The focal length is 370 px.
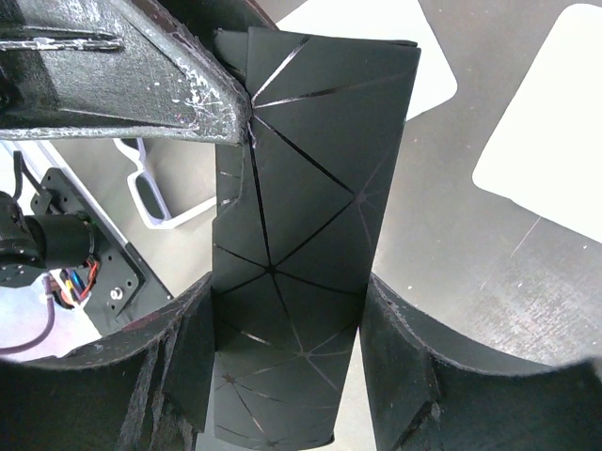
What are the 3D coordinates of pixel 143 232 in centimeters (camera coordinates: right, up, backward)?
(-17.6, -0.4, -41.2)

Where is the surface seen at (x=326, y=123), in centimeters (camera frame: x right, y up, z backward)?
(0.7, 2.9, -10.0)

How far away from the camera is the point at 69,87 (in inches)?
3.93

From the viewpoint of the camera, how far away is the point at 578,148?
248mm

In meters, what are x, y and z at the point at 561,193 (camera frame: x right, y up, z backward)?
(0.181, 0.025, -0.254)

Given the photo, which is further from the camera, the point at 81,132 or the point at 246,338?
the point at 246,338

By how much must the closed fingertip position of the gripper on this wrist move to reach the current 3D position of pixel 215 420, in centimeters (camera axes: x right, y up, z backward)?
(-3.2, -5.9, -0.3)

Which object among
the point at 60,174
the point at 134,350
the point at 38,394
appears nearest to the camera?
the point at 38,394

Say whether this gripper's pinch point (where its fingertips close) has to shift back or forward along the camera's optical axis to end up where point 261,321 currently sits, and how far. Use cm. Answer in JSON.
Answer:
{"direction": "back", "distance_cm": 2.1}

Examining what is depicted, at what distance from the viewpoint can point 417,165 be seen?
29.1 cm

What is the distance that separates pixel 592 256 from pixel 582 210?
0.031 meters

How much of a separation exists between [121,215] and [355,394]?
1.043ft

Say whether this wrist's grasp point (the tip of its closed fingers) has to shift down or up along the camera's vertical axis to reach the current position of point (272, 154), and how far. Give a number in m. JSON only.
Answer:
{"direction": "up", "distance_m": 0.041}

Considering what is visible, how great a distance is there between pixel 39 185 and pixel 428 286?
46.7 centimetres

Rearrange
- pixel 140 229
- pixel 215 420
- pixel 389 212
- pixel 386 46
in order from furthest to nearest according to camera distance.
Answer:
pixel 140 229 > pixel 389 212 > pixel 215 420 > pixel 386 46

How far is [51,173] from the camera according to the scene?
45.0cm

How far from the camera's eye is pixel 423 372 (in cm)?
7.2

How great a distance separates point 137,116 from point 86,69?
1.6 centimetres

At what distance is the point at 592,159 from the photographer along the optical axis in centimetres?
24.6

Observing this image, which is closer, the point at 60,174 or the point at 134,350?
the point at 134,350

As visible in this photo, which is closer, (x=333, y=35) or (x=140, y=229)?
(x=333, y=35)

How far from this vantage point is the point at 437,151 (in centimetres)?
28.4

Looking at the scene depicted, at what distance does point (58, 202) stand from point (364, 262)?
0.459 meters

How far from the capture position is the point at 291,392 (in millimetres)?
143

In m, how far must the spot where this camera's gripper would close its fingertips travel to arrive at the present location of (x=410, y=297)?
0.180

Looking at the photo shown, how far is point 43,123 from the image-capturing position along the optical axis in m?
0.102
